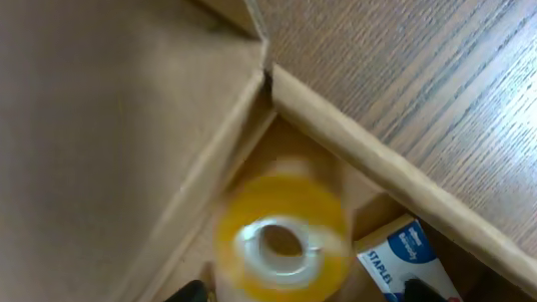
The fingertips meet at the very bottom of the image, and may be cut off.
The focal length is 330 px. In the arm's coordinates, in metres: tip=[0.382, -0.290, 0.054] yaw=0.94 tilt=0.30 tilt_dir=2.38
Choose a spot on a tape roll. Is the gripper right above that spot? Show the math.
Tape roll: at (283, 247)
Where the gripper would land: (303, 247)
Error right in the image ≈ -0.009 m
Error up in the image ≈ -0.001 m
Image right, in the arm's axes = (cos(yaw), sin(yaw)) = (cos(0.94), sin(0.94)) = (0.590, 0.808)
Image up, in the arm's axes = (-sin(yaw), cos(yaw)) = (-0.808, 0.590)
Move = error right × image right + error up × image up = -0.009 × (0.590, 0.808) + (-0.001) × (-0.808, 0.590) = (-0.005, -0.008) m
Target = tip + move = (0.382, -0.290) + (-0.005, -0.008) = (0.377, -0.298) m
Distance to move = √((-0.005)² + (-0.008)²) = 0.009 m
Lined up (within 0.02 m)? 0.009 < 0.02, so yes
